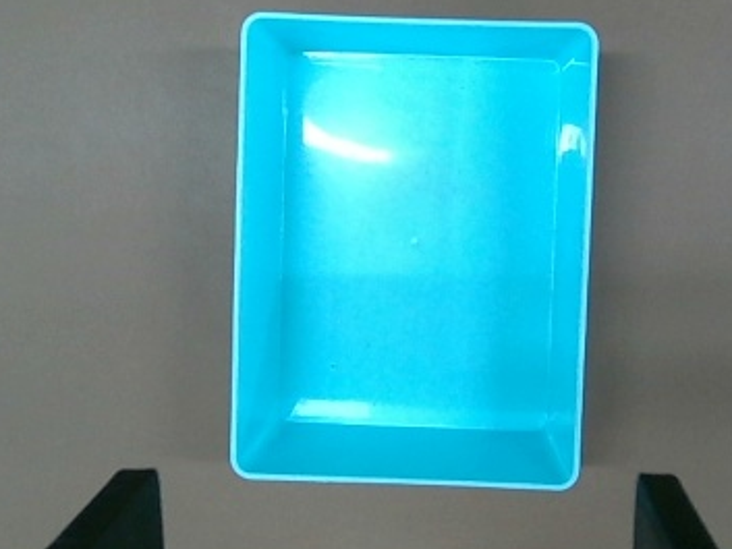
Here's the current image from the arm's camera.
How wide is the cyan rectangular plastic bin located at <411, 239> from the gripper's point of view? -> 9.7 inches
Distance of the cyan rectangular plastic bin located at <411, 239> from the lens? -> 25.5 inches
